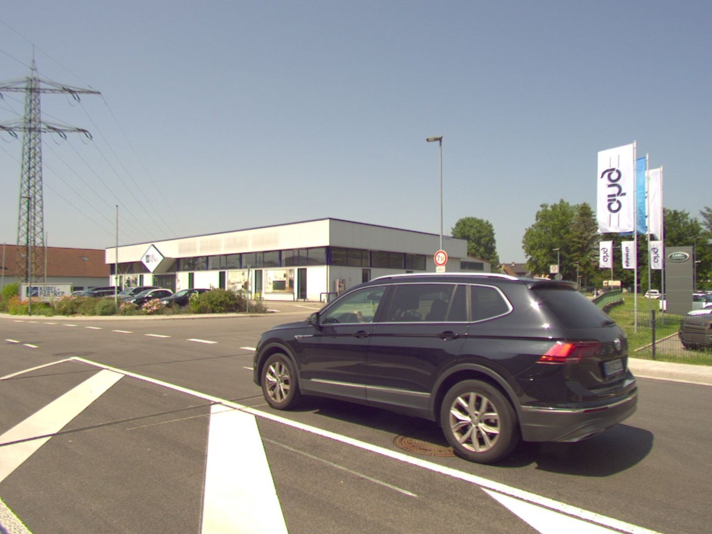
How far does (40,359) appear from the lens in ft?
32.5

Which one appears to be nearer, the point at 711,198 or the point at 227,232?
the point at 227,232

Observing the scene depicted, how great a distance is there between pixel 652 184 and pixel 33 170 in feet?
225

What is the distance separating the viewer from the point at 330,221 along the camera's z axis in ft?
126

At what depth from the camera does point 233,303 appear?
29598 mm

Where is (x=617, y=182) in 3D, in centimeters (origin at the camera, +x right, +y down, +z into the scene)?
(1124, -351, 2079)

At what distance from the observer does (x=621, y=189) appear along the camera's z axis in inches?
814

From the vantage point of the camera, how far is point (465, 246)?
54104 millimetres

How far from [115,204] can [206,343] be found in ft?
66.7

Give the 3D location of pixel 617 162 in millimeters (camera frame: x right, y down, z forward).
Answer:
(11281, -4363, 20879)

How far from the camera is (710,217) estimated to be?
249ft

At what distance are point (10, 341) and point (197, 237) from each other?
127 ft

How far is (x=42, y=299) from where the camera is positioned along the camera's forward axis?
34.6 metres

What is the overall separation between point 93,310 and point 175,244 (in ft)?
83.4

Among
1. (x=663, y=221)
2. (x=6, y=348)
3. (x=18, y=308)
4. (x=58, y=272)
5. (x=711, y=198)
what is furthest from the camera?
(x=711, y=198)

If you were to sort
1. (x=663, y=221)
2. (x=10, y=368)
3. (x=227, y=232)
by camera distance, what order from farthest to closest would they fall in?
(x=227, y=232), (x=663, y=221), (x=10, y=368)

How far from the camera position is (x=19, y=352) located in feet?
35.6

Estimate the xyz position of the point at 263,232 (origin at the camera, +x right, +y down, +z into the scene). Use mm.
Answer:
(-8336, -2956, 43791)

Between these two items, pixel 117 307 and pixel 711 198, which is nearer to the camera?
pixel 117 307

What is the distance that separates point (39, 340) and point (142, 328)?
505 cm

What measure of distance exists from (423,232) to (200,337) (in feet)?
117

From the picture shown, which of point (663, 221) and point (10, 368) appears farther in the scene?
point (663, 221)

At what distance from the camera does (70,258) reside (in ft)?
254
